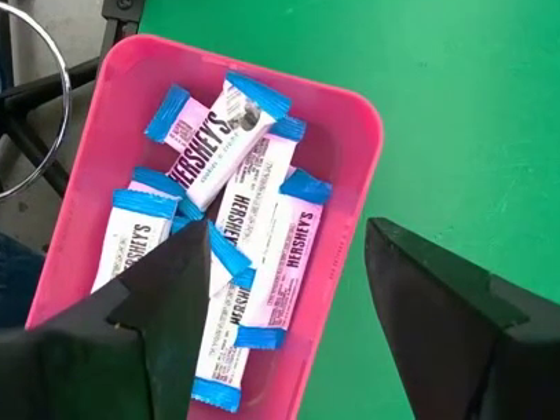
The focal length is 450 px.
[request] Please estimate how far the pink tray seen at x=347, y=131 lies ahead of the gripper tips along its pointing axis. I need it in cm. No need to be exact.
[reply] about 12 cm
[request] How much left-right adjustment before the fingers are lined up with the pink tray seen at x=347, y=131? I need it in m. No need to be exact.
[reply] 0.04 m to the right
